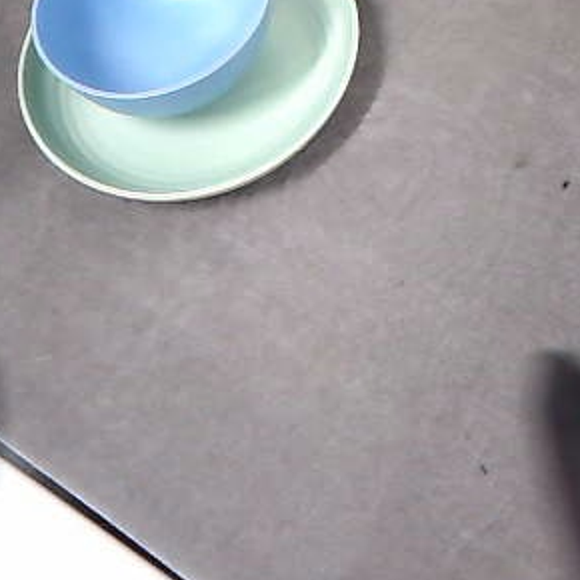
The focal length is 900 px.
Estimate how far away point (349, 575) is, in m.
0.389
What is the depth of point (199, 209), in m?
0.489
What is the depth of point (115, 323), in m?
0.466
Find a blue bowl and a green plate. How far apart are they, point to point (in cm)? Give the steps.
Blue bowl: at (149, 13), depth ≈ 53.9 cm
Green plate: at (215, 149), depth ≈ 49.9 cm
Difference in the image plane ≈ 9.2 cm
Depth difference = 53.9 − 49.9 = 4.0 cm
Total distance = √(difference in the image plane² + depth difference²) = √(9.2² + 4.0²) = 10.0 cm
